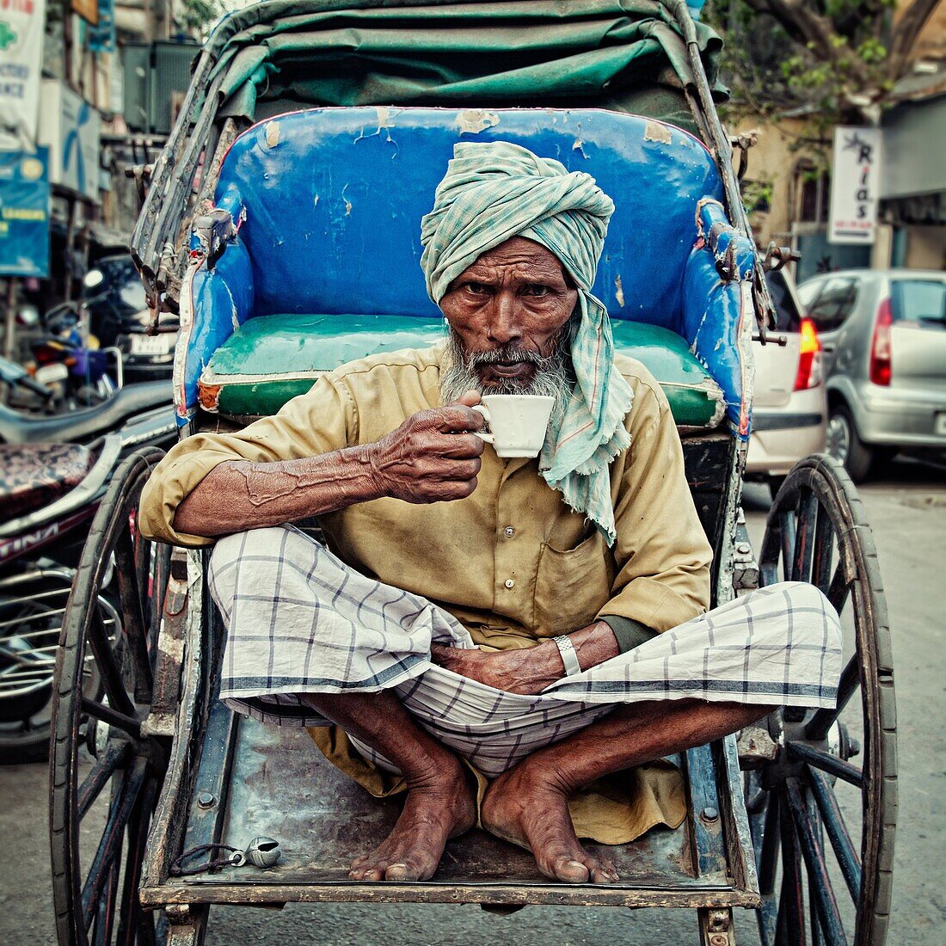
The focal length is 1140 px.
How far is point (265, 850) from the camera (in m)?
2.08
